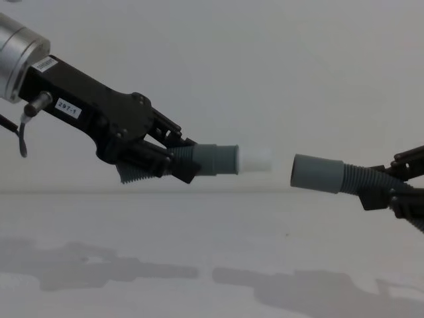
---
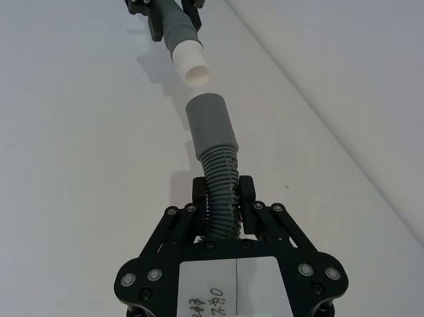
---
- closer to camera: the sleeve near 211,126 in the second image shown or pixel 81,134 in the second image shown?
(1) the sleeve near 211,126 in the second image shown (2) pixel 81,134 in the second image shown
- (1)
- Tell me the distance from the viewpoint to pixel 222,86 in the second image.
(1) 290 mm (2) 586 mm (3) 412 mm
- (3)
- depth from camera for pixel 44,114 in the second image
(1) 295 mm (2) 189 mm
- (1)
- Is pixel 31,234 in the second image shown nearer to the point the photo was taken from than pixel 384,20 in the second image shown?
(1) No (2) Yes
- (2)
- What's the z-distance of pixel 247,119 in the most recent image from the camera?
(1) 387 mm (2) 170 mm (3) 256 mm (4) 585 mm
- (1)
